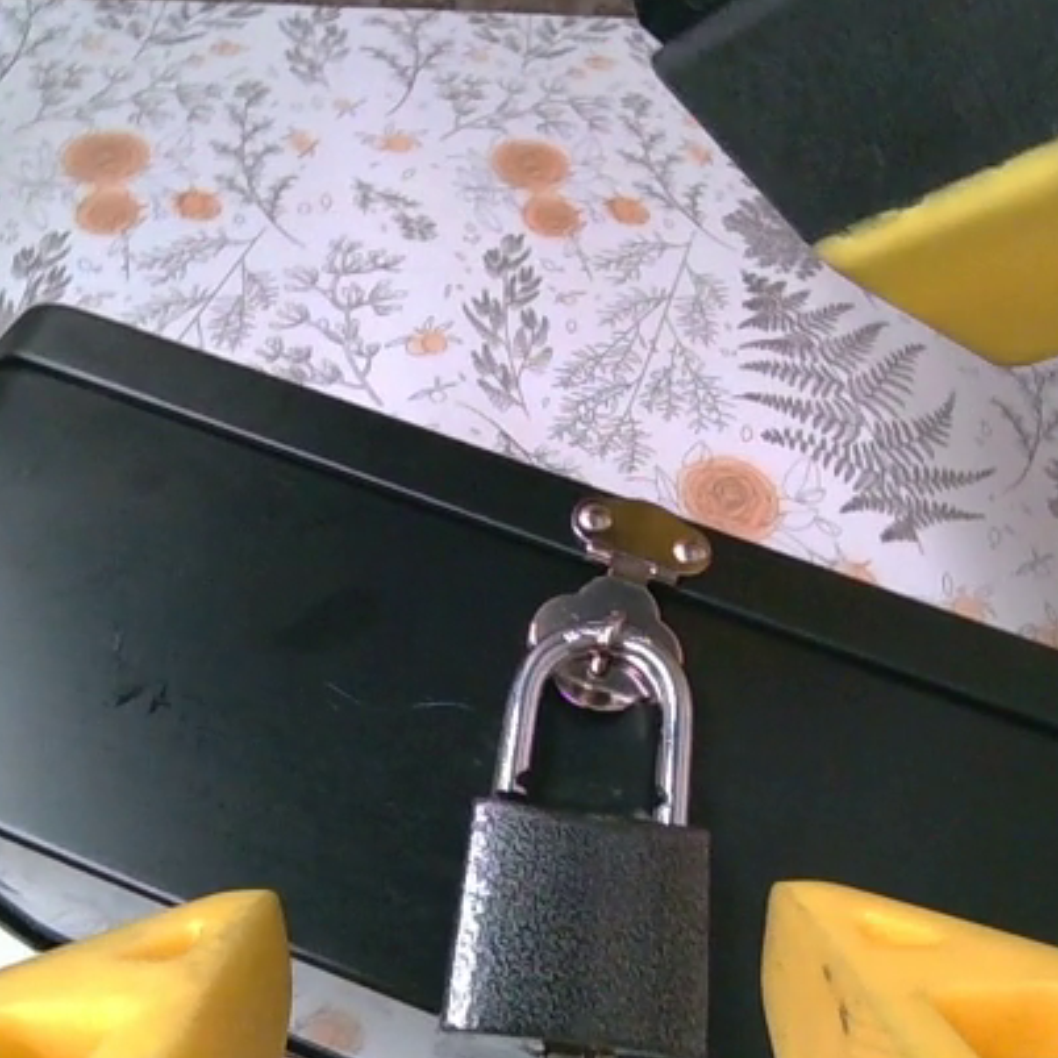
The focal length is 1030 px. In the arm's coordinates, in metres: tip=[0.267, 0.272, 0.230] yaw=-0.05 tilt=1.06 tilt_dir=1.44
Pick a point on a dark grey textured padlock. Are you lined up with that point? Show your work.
Dark grey textured padlock: at (580, 927)
Where the gripper would land if lowered straight down: (495, 994)
Error right in the image ≈ 0.010 m
Error up in the image ≈ 0.007 m
Image right, in the arm's axes = (cos(yaw), sin(yaw)) = (cos(-0.05), sin(-0.05)) = (0.999, -0.050)
Image up, in the arm's axes = (-sin(yaw), cos(yaw)) = (0.050, 0.999)
Move = error right × image right + error up × image up = 0.010 × (0.999, -0.050) + 0.007 × (0.050, 0.999) = (0.010, 0.006) m
New position = tip + move = (0.267, 0.272) + (0.010, 0.006) = (0.277, 0.278) m
Distance to move = √(0.010² + 0.006²) = 0.012 m
Lined up (within 0.02 m)? 0.012 < 0.02, so yes
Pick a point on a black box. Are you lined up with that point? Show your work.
Black box: at (167, 622)
Where the gripper would land if lowered straight down: (495, 994)
Error right in the image ≈ -0.047 m
Error up in the image ≈ 0.054 m
Image right, in the arm's axes = (cos(yaw), sin(yaw)) = (cos(-0.05), sin(-0.05)) = (0.999, -0.050)
Image up, in the arm's axes = (-sin(yaw), cos(yaw)) = (0.050, 0.999)
Move = error right × image right + error up × image up = -0.047 × (0.999, -0.050) + 0.054 × (0.050, 0.999) = (-0.044, 0.056) m
New position = tip + move = (0.267, 0.272) + (-0.044, 0.056) = (0.223, 0.328) m
Distance to move = √((-0.044)² + 0.056²) = 0.071 m
Lined up (within 0.02 m)? 0.071 ≥ 0.02, so no
